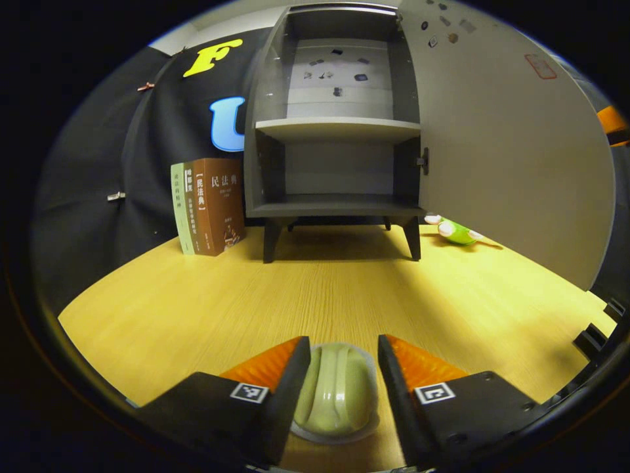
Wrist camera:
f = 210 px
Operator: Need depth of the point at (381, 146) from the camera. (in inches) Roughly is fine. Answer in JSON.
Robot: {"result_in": 21}
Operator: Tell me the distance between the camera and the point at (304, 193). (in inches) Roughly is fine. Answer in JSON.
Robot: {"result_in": 25}
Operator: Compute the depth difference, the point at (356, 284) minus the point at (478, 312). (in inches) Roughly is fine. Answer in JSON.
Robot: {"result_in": 5}
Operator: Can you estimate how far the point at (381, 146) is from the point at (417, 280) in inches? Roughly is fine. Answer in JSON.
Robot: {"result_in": 18}
